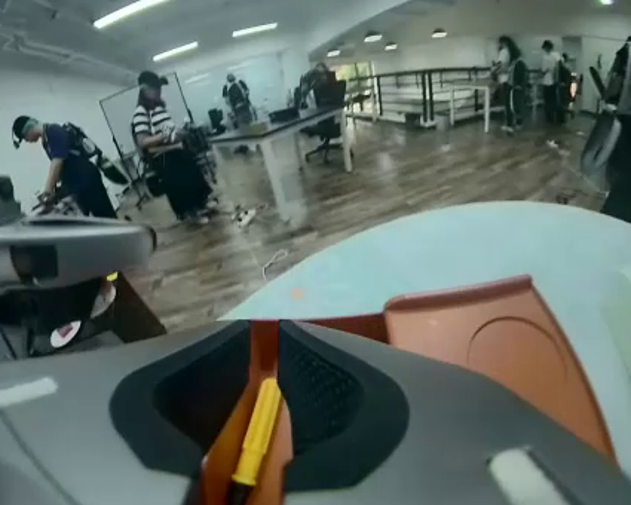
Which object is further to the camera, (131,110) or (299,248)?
(131,110)

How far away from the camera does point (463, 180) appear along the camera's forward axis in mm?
1878

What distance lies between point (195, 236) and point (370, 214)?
4.912ft

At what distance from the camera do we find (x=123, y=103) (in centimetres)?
196.0

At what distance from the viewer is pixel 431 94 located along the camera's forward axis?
116.32 inches

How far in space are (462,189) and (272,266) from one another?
168.8 centimetres

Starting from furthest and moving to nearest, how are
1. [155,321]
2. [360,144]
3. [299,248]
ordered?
1. [360,144]
2. [299,248]
3. [155,321]

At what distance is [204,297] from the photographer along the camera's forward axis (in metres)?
1.259

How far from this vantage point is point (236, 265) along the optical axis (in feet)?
4.801

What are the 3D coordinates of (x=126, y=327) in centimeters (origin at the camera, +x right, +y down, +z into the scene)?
(-67.4, 31.0, 64.8)

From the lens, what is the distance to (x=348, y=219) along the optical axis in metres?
1.722

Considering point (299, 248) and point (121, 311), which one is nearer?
point (121, 311)

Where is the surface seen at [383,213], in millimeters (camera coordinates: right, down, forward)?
(528, -290, 1717)

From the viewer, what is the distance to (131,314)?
0.723 meters

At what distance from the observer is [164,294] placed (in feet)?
4.221

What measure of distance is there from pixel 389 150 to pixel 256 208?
189.0 cm

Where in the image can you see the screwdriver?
[254,434]

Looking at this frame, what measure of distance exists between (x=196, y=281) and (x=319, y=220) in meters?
1.019
